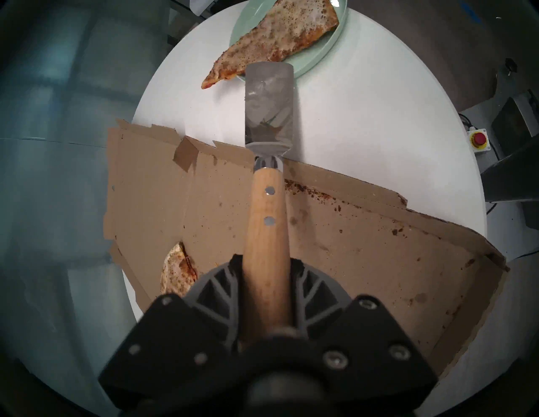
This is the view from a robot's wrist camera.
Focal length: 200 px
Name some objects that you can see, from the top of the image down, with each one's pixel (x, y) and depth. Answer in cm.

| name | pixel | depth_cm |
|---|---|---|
| light green plate | [253, 12] | 26.6 |
| pizza slice | [290, 27] | 22.3 |
| pizza slice | [178, 275] | 37.6 |
| open cardboard pizza box | [440, 280] | 15.4 |

